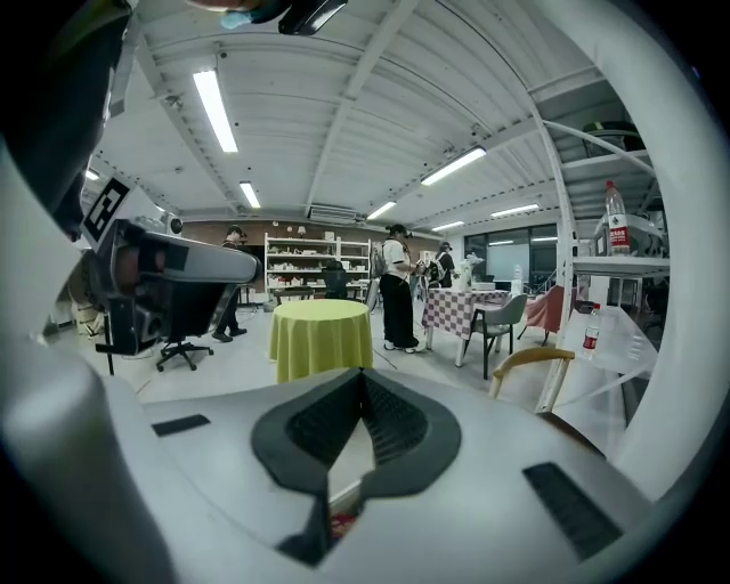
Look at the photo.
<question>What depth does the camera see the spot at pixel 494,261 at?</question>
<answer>About 4.843 m.</answer>
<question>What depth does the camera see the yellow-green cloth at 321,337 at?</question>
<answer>About 0.811 m.</answer>
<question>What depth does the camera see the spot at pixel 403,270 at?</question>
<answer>About 1.856 m.</answer>
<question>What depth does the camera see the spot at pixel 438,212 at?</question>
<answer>About 4.915 m.</answer>
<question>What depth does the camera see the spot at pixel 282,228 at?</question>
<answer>About 4.576 m.</answer>
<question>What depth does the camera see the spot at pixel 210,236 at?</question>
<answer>About 3.866 m.</answer>
